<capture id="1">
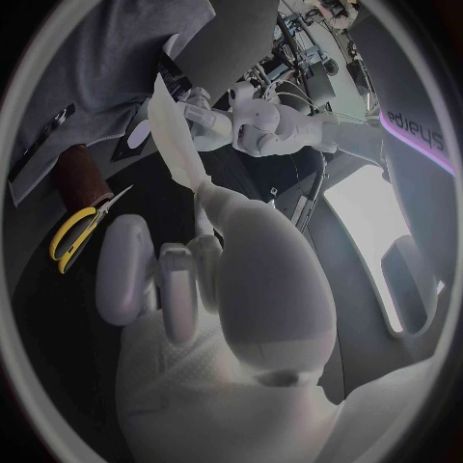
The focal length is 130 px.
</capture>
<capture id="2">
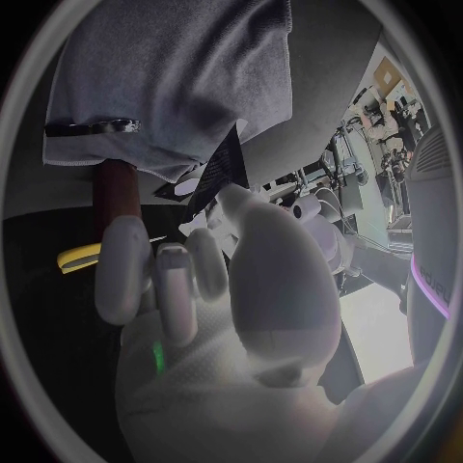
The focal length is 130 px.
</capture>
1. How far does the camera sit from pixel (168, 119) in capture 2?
Approx. 14 cm
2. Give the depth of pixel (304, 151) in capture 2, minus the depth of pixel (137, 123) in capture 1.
15 cm
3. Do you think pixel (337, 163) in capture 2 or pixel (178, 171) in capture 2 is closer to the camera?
Pixel (178, 171) in capture 2
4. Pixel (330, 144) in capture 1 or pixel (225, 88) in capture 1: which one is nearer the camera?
Pixel (330, 144) in capture 1
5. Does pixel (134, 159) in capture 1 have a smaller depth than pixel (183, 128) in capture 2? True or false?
False
